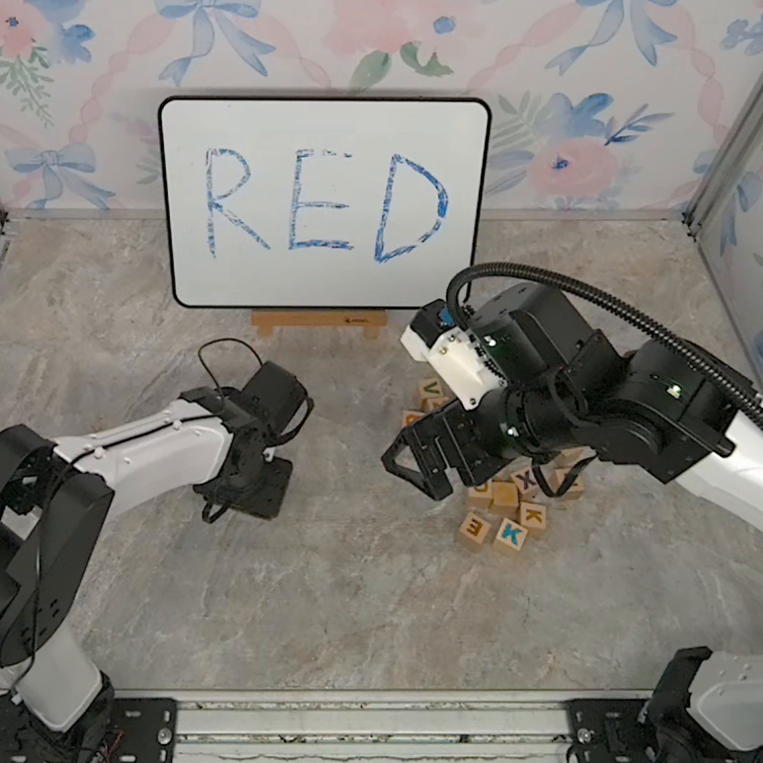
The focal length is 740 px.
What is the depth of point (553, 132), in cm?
115.4
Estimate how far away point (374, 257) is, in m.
1.013
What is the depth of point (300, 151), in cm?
95.0
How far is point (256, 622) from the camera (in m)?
0.833
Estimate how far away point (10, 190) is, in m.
1.234
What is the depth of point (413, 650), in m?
0.817
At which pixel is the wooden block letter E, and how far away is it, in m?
(475, 528), 0.875 m
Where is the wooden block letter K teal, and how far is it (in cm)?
(508, 537), 86.7 cm
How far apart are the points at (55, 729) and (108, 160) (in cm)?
81.1
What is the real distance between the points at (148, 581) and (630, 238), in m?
0.906
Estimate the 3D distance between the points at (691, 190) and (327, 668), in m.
0.960
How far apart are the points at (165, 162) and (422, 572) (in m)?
0.598
